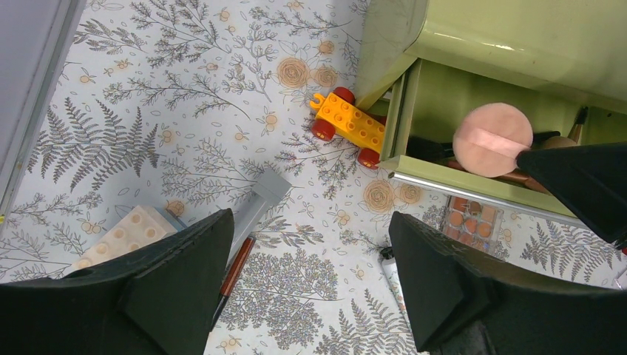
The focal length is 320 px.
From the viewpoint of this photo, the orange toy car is 35.7 centimetres away.
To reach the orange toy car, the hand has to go right.
